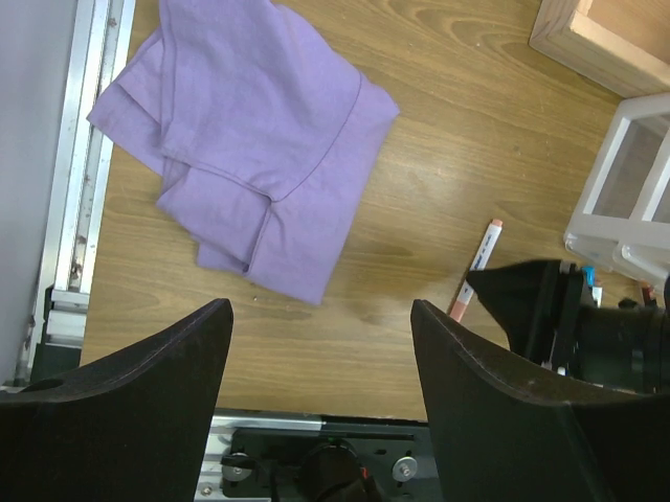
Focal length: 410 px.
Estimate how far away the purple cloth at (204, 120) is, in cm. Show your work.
True size ≈ 21.0 cm
Edges: (112, 82), (364, 186)
Apparent size = sqrt((364 - 112)^2 + (186 - 82)^2) = 273 px
Distance = focal length * true size / apparent size = 410 * 21.0 / 273 = 31.5 cm
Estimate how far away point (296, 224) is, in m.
0.33
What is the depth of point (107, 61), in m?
0.32
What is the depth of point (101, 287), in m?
0.34
